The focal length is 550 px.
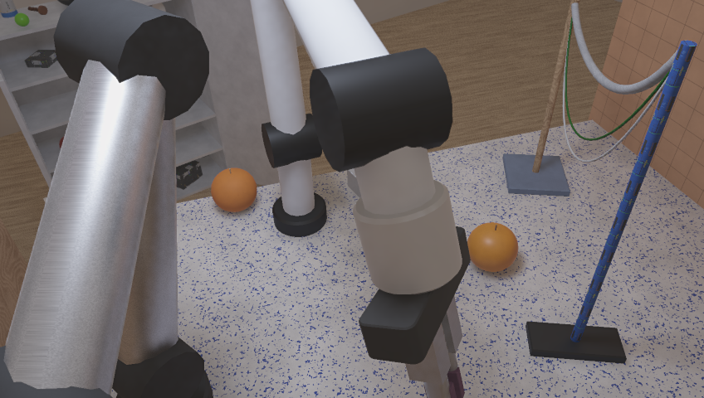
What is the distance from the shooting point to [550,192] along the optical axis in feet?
3.311

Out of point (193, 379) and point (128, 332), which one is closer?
point (128, 332)

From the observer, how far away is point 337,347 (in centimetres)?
77.0

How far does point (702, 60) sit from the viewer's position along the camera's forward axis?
915mm

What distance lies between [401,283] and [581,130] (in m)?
0.929

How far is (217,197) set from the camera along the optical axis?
3.157ft

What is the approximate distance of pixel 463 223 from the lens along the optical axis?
963mm

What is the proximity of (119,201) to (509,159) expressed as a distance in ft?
2.773

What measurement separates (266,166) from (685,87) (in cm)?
163.7

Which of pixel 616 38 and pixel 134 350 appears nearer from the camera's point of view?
pixel 134 350

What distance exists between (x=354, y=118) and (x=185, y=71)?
198 millimetres

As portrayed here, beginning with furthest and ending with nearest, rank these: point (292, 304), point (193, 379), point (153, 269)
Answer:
point (292, 304), point (193, 379), point (153, 269)

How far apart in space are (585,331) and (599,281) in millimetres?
127

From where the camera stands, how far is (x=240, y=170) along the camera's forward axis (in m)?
0.981

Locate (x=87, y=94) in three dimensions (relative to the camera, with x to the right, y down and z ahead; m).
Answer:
(-0.203, -0.081, 0.418)

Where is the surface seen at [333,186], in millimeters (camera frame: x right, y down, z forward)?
(-36, -25, 1055)

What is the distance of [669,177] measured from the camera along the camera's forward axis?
1.035 meters

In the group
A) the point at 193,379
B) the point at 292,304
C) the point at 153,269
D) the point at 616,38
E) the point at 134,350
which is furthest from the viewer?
the point at 616,38

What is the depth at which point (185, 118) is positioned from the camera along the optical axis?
2174mm

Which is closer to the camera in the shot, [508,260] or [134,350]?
[134,350]

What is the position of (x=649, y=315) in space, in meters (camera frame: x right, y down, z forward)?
(0.435, 0.171, 0.799)

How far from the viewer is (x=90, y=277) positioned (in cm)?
35.8

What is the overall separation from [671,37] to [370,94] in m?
0.859
